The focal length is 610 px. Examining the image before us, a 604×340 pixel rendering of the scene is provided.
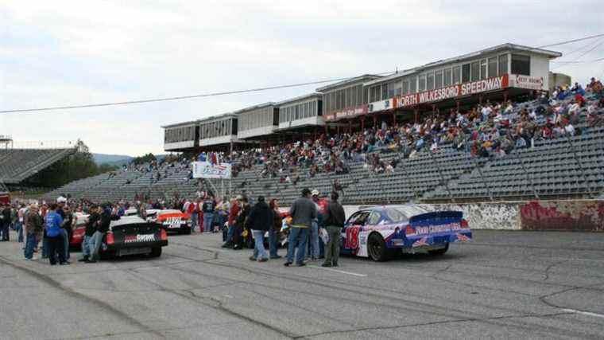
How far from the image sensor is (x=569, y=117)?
23375 millimetres

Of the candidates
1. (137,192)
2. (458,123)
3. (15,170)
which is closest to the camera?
(458,123)

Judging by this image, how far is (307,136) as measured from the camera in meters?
60.6

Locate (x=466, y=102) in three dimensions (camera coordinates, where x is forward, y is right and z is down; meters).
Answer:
(40.56, 10.91, -4.49)

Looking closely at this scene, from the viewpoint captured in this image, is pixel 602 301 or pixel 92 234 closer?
pixel 602 301

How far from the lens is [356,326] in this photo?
23.1ft

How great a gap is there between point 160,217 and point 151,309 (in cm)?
1783

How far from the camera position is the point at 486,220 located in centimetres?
2103

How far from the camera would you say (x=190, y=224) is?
90.6 ft

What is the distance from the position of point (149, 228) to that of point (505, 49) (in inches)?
1113

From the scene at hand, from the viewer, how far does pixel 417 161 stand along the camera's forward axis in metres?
28.6

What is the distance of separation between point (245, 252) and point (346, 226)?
11.9 ft

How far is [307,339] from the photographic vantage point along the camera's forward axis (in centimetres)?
642

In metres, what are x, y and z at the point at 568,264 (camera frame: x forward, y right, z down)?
(11.58, 5.06, 1.79)

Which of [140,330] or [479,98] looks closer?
[140,330]

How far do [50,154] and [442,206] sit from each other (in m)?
64.6

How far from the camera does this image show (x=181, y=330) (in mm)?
7086

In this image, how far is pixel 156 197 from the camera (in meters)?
47.6

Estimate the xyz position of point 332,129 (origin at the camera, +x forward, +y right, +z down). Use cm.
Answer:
(5625, 282, -374)

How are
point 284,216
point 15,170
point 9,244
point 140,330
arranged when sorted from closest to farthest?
point 140,330 < point 284,216 < point 9,244 < point 15,170

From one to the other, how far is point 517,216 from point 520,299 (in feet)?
40.2

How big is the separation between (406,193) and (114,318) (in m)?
19.1

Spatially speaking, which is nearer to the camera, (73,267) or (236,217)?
(73,267)
